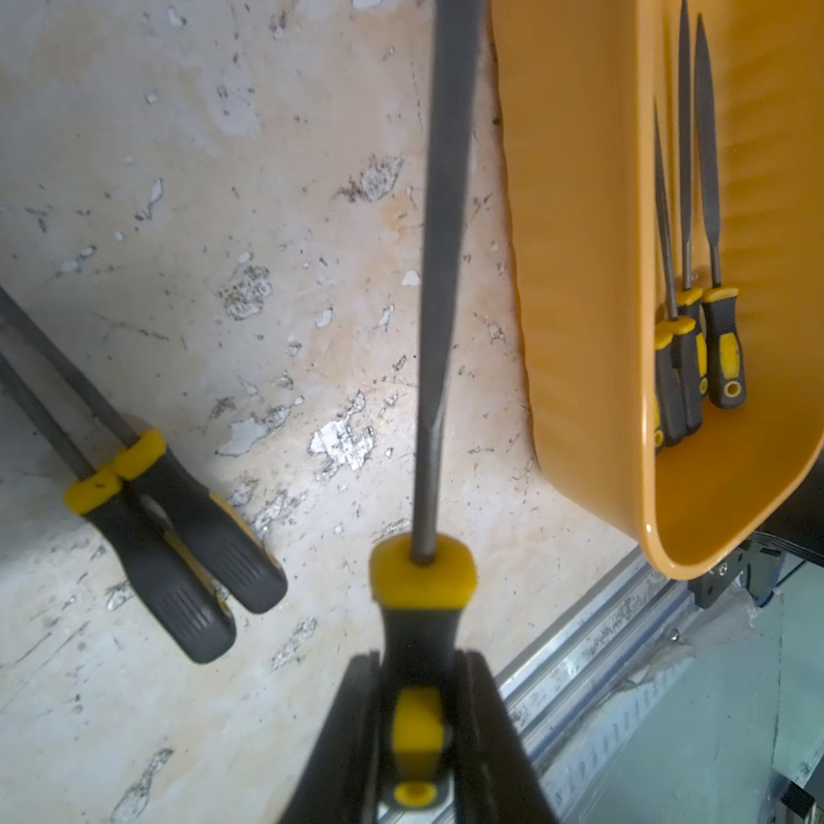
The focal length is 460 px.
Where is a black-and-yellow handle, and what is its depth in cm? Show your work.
Position in the image: (218, 536)
Edges: (132, 446), (278, 602)
Size in the image = √((278 − 132)² + (602 − 446)²) = 214 px
Actual size ≈ 5.8 cm
Distance = focal length × actual size / size in the image = 460 × 5.8 / 214 = 12.5 cm
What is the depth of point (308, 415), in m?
0.153
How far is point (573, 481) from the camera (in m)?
0.188
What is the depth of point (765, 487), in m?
0.215
